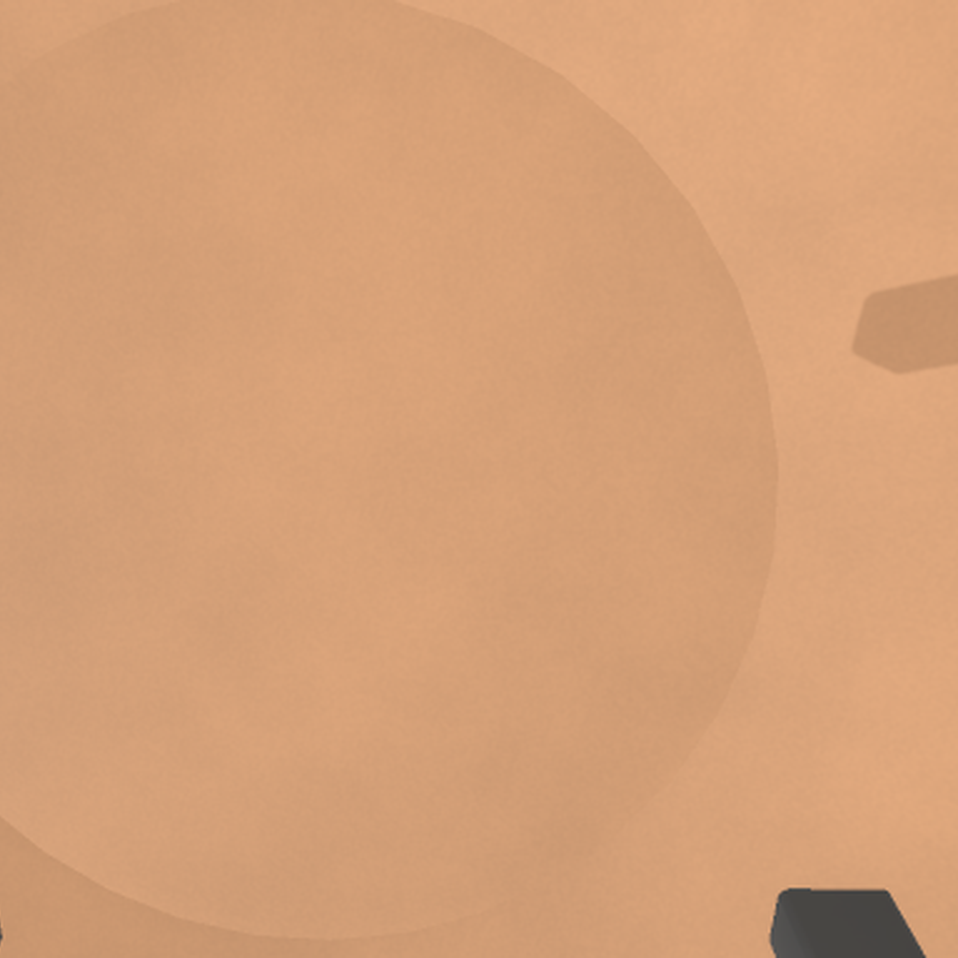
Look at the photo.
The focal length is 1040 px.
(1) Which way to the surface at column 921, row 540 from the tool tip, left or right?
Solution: Hmm, right.
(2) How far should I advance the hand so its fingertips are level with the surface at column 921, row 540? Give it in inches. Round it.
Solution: 2 in forward.
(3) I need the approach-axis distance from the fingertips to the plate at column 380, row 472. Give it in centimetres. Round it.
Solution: Around 6 cm forward.
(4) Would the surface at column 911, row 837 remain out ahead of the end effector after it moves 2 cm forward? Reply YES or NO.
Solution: YES
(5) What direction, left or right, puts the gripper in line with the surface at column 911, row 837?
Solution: I'd say right.
